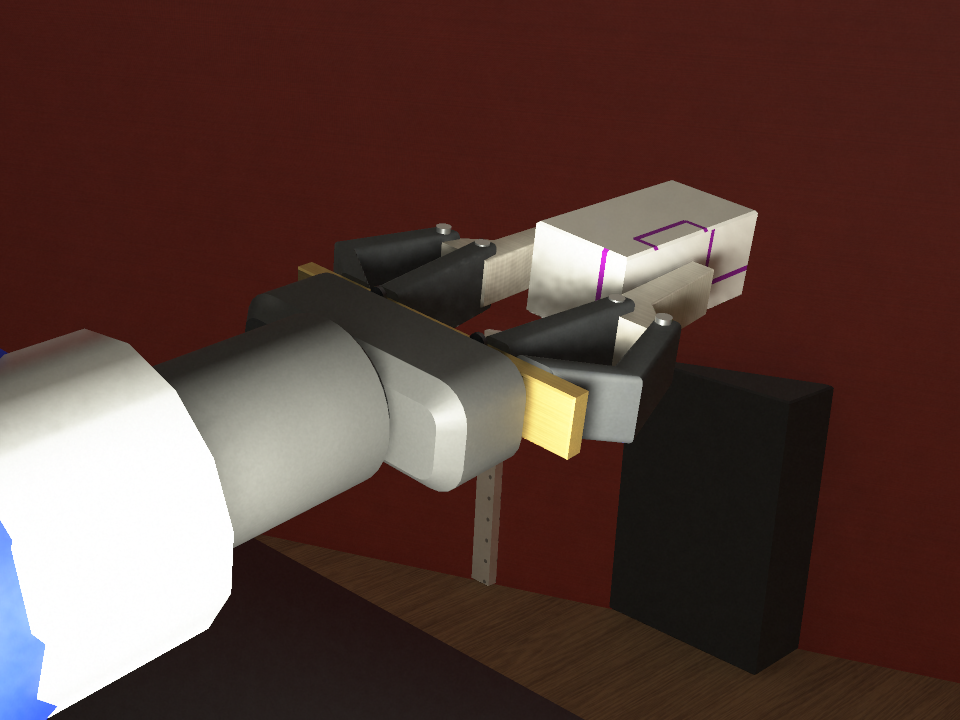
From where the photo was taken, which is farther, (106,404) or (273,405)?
(273,405)

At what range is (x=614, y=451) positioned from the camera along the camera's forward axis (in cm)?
273.9

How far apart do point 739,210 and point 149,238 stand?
276.4 cm

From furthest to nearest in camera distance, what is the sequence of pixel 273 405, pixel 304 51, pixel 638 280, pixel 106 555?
pixel 304 51 → pixel 638 280 → pixel 273 405 → pixel 106 555

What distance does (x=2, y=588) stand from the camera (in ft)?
0.67

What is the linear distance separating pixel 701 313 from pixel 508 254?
6.0 cm

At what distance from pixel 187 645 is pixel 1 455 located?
56.2 cm

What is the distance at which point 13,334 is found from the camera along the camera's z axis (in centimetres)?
322.7

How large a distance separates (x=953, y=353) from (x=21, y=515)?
2.44m

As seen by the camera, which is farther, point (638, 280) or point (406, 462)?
point (638, 280)

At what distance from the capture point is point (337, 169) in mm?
2796

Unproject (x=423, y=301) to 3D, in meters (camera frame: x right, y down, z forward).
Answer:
(-0.015, -0.016, 0.342)

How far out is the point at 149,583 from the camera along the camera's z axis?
0.748 feet

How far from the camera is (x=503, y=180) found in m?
2.67

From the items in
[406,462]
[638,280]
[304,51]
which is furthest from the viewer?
[304,51]

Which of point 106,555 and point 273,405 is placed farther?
point 273,405

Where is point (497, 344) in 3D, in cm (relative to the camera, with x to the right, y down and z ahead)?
(0.4, -0.4, 31.2)

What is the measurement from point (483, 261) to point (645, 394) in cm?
7.5

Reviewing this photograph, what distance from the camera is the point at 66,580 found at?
0.707 ft

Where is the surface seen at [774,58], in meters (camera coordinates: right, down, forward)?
(0.559, -0.573, 2.420)

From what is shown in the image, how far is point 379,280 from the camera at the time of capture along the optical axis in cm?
36.5

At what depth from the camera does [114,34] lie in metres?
2.90

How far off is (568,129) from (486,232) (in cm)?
28.4
